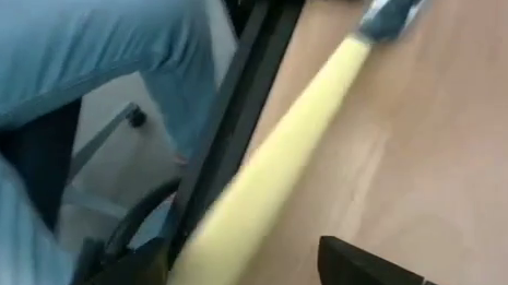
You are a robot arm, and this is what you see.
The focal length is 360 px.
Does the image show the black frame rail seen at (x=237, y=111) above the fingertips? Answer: Yes.
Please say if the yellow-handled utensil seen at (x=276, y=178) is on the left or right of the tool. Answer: Pretty sure it's right.
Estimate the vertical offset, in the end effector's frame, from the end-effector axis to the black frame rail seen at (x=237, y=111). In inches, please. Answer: It's 1.4 in up.
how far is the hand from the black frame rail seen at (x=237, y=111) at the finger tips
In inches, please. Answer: approx 2.1 in
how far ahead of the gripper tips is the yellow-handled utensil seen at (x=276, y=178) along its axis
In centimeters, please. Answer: Approximately 1.7 cm.
